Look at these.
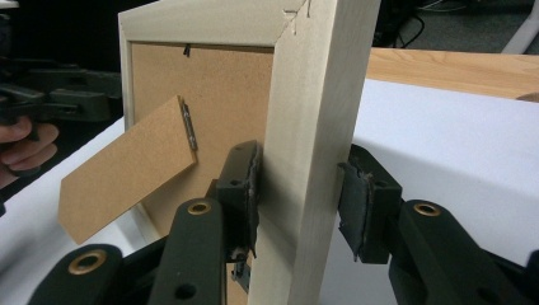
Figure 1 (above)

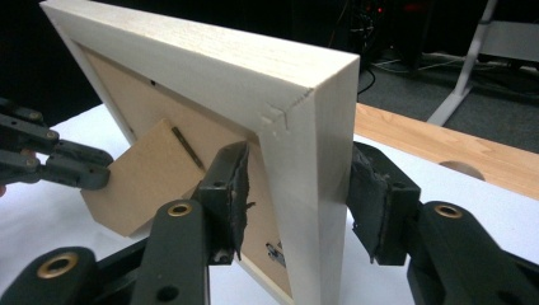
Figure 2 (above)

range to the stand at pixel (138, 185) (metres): 0.211
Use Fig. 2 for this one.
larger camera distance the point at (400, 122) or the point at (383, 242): point at (400, 122)
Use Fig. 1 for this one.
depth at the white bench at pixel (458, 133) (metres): 0.237
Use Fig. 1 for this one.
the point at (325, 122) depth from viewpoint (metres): 0.077
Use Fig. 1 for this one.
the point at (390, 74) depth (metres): 0.357
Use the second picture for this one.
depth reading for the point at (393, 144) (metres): 0.368
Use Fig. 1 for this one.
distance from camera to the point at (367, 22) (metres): 0.076
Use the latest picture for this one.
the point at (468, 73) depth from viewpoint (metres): 1.345
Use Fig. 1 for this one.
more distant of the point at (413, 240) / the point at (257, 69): point at (257, 69)
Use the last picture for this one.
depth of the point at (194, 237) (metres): 0.058
